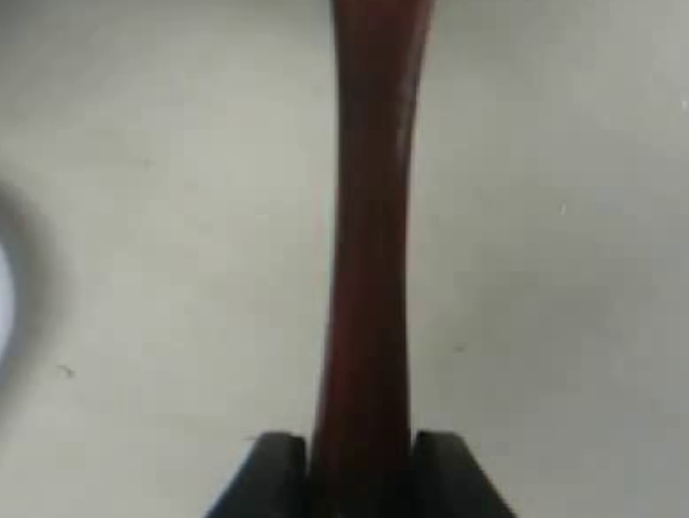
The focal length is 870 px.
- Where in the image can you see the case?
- I can't see the case here.
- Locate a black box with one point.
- I can't answer that: there isn't a black box in the photo.
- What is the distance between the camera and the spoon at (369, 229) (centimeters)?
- 10.1 centimeters.
